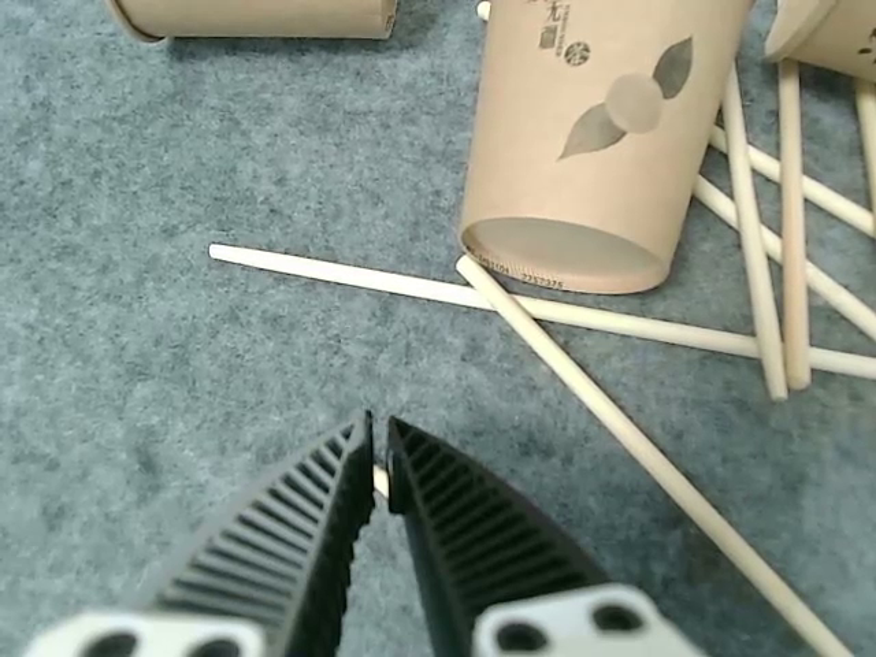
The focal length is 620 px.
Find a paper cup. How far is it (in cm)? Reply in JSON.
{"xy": [602, 152], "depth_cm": 12.8}
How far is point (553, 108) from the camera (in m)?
0.128
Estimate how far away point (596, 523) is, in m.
0.151
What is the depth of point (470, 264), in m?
0.169
